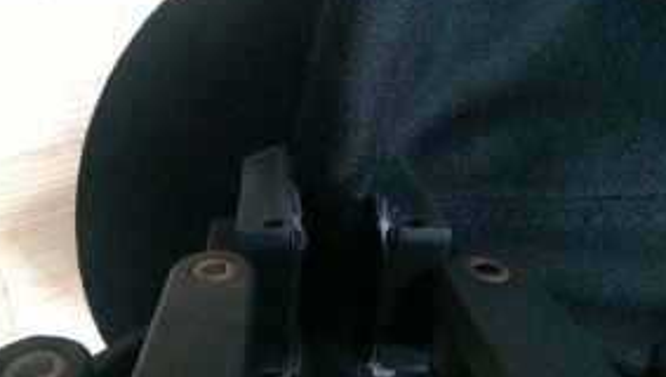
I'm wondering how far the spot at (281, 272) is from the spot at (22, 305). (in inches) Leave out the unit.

7.2

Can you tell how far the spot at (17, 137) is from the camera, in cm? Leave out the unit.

20.6

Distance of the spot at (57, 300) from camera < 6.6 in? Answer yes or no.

No.

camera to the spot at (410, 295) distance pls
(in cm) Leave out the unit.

8.4

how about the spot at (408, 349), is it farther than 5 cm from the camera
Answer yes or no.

Yes.

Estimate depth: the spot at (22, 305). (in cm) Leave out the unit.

20.9

